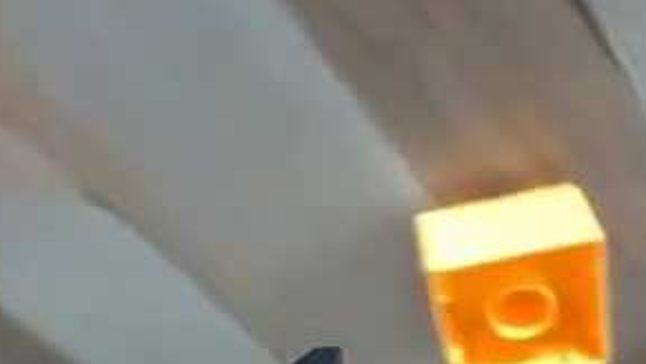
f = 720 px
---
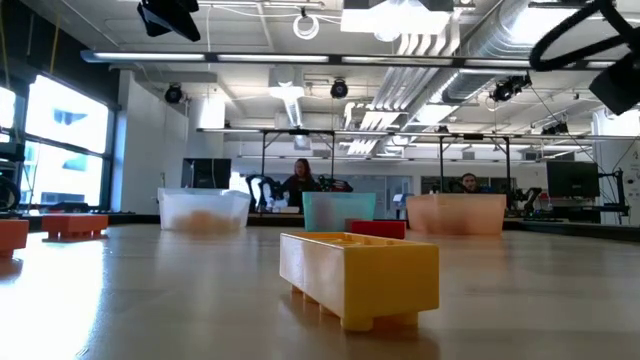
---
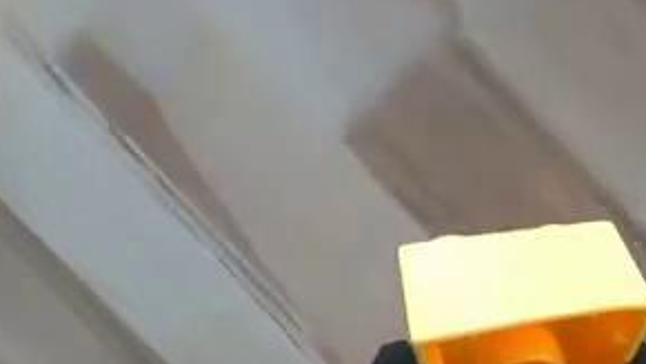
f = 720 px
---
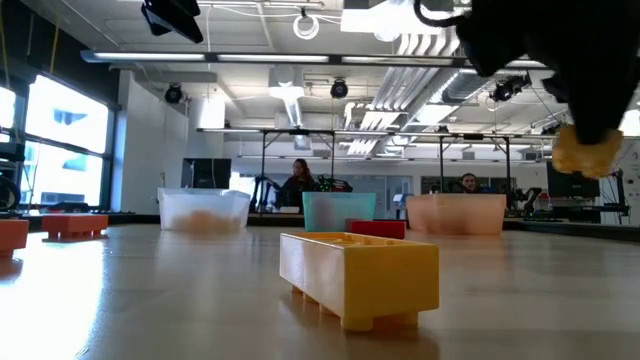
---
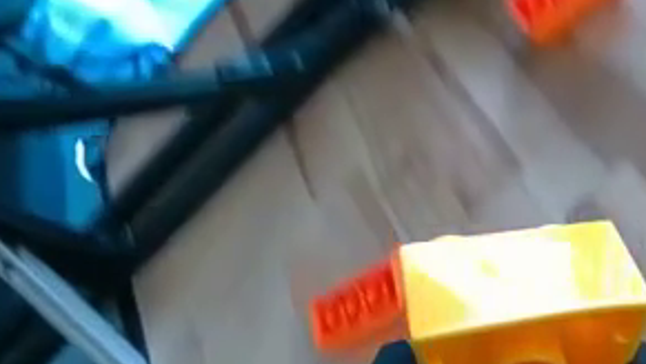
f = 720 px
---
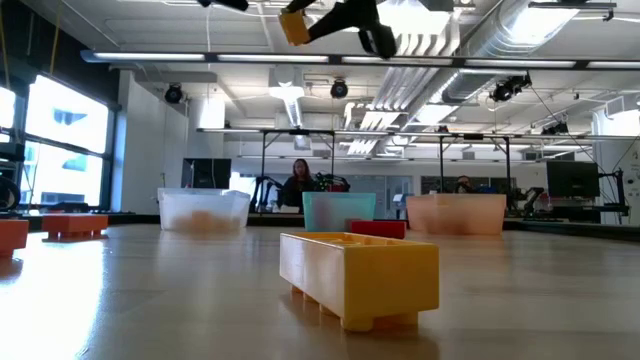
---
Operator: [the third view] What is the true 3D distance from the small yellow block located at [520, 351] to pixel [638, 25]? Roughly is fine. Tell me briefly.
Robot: About 10 cm apart.
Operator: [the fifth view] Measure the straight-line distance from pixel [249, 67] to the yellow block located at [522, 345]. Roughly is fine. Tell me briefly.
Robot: It's about 46 cm.
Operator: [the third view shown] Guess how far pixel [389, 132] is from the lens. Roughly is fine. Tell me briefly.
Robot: About 18 cm from the camera.
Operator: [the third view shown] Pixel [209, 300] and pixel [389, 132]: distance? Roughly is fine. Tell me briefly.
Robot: Roughly 7 cm.
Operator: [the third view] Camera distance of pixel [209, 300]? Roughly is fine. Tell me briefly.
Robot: Looks like 21 cm.
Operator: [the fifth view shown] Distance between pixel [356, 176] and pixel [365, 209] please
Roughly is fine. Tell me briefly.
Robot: The distance is about 3 cm.
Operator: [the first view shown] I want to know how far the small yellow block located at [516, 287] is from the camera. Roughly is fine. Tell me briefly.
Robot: Looks like 13 cm.
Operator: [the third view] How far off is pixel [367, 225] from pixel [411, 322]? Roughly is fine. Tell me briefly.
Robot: Roughly 10 cm in a straight line.
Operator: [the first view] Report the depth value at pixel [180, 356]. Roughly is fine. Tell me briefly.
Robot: Its depth is about 17 cm.
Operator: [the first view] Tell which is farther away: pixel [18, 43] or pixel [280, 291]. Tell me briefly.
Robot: Pixel [280, 291] is more distant.
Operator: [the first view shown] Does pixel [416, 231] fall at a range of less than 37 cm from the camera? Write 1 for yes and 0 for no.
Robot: 1
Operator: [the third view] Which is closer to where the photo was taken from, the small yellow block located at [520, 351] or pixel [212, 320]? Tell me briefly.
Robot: the small yellow block located at [520, 351]
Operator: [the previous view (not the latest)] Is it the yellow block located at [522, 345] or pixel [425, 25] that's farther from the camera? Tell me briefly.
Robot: It would be pixel [425, 25].
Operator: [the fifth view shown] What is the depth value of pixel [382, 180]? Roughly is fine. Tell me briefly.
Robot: I'd say 47 cm.
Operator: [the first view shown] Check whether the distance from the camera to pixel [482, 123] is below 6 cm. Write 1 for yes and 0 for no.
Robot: 0
